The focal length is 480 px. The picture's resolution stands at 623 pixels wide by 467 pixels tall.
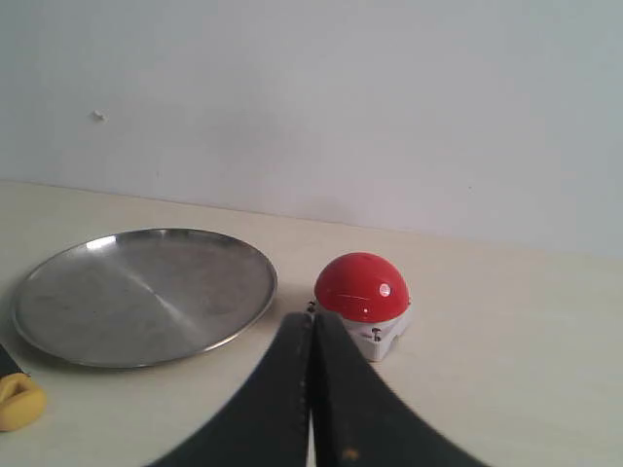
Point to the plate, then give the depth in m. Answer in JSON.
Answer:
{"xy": [59, 331], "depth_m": 0.440}

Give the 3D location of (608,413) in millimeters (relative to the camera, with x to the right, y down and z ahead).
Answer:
(249, 164, 403)

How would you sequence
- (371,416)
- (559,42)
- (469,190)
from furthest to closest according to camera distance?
(469,190), (559,42), (371,416)

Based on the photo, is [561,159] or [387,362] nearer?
[387,362]

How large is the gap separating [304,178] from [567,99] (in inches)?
13.86

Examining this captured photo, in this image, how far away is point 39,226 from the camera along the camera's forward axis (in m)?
0.65

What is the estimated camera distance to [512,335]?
49.6 cm

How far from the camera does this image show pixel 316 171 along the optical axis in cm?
69.4

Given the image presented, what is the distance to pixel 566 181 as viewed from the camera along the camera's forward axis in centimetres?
63.9

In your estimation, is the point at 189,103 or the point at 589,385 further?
the point at 189,103

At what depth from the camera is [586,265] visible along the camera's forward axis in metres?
0.65

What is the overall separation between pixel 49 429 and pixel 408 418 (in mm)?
369

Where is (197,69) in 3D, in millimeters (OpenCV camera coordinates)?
(-153, -200, 655)

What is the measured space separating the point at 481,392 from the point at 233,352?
8.71 inches

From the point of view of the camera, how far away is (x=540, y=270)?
627mm

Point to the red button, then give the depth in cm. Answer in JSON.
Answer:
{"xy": [362, 288], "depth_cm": 43.2}

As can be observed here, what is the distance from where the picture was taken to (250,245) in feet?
1.96

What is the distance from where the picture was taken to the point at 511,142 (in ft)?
2.06

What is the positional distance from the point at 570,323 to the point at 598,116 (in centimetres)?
26.1
